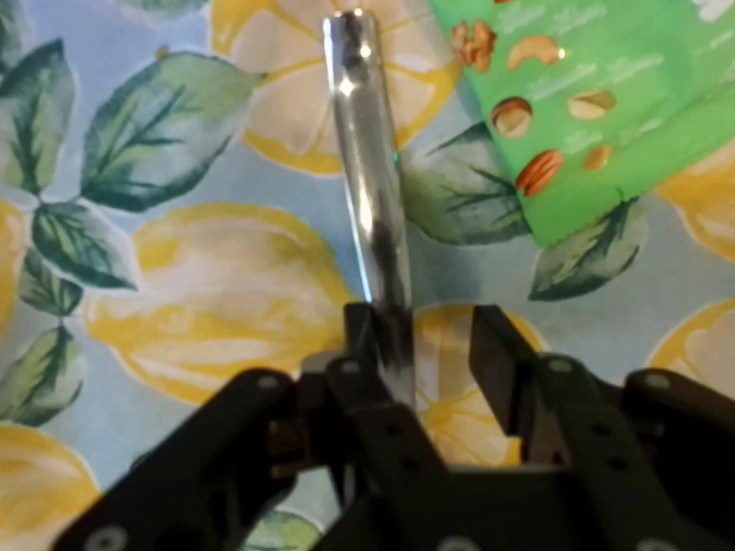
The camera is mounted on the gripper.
Compare the surface at (177, 491) with the spoon at pixel (378, 207): which one is closer to the camera?
Answer: surface at (177, 491)
How far off is the surface at (152, 237) from whoever took this picture, in cm? Roughly is fine. Digits only.
Answer: 17
From the camera's point of view, which is nearer: the surface at (705, 101) or the surface at (363, 354)?
Answer: surface at (363, 354)
Is the surface at (37, 76) farther from the camera than the surface at (84, 503), or is it the other way around?
Answer: surface at (84, 503)
